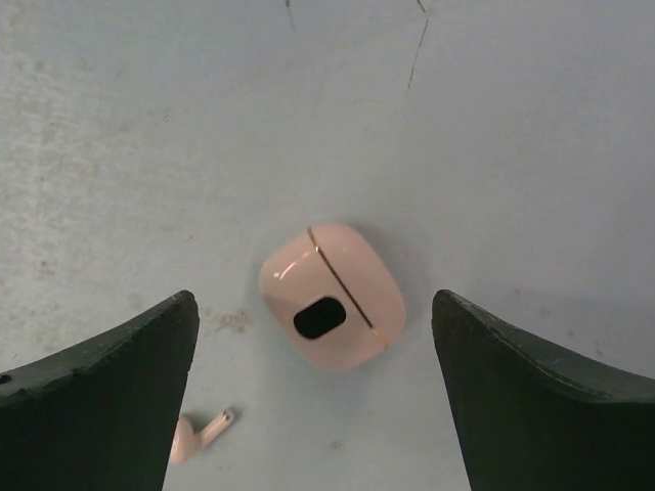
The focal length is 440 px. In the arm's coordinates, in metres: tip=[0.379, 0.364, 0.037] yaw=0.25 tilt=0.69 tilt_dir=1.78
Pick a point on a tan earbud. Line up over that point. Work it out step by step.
Tan earbud: at (187, 444)
Where the gripper would land: (311, 294)
Gap right in the image ≈ -0.052 m
Gap up in the image ≈ -0.068 m
Image right, in the arm's axes = (cos(yaw), sin(yaw)) = (cos(0.25), sin(0.25)) = (0.969, 0.247)
Image up, in the arm's axes = (-sin(yaw), cos(yaw)) = (-0.247, 0.969)
Move = gap right × image right + gap up × image up = -0.052 × (0.969, 0.247) + (-0.068) × (-0.247, 0.969) = (-0.034, -0.079) m
New position = tip + move = (0.379, 0.364) + (-0.034, -0.079) = (0.345, 0.285) m
Length of the move = √((-0.034)² + (-0.079)²) = 0.086 m
Lined up already (within 0.02 m)? 0.086 ≥ 0.02, so no
